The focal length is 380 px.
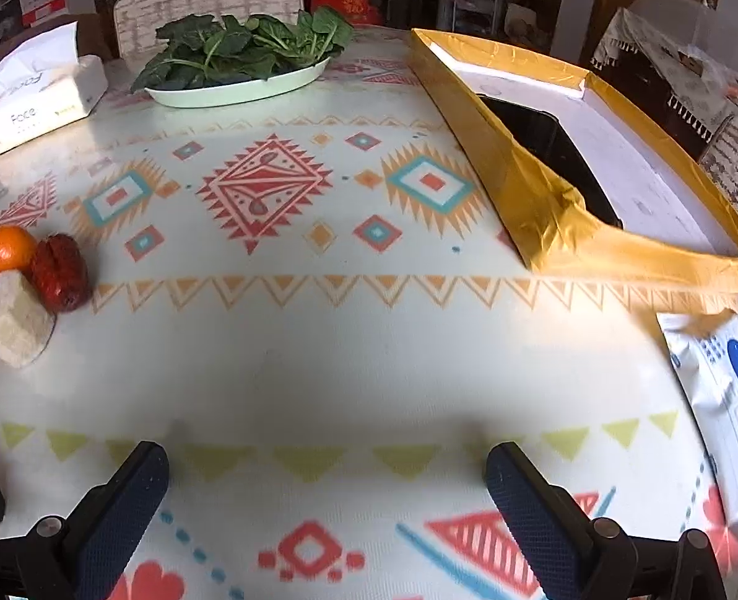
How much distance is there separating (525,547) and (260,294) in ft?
0.41

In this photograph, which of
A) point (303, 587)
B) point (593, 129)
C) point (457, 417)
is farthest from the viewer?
point (593, 129)

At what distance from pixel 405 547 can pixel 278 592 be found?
39mm

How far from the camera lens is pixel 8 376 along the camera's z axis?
0.11 m

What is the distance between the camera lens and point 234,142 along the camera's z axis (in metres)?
0.22

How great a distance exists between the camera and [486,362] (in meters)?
0.13

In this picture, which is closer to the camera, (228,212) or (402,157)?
(228,212)

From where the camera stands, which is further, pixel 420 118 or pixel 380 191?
pixel 420 118

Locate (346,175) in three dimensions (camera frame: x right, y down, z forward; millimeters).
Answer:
(-11, -68, 199)

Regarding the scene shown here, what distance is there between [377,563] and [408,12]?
370.9 cm

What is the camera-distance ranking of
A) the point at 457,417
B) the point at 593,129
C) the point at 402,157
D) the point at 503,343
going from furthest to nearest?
the point at 593,129 → the point at 402,157 → the point at 503,343 → the point at 457,417

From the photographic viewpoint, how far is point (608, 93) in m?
0.32

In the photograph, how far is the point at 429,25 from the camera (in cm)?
297.3

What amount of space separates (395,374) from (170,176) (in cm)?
17.1

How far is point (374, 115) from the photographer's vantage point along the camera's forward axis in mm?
252

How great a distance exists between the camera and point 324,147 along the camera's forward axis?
21.7 centimetres

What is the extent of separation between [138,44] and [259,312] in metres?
0.82

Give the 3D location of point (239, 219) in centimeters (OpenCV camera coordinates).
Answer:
(-6.1, -3.9, 17.1)

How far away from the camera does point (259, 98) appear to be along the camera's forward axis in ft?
0.85

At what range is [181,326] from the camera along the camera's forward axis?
132 millimetres

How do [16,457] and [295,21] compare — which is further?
[295,21]

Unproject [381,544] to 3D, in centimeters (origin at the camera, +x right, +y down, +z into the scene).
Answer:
(0.5, 6.9, 9.3)

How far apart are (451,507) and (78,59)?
0.46 m
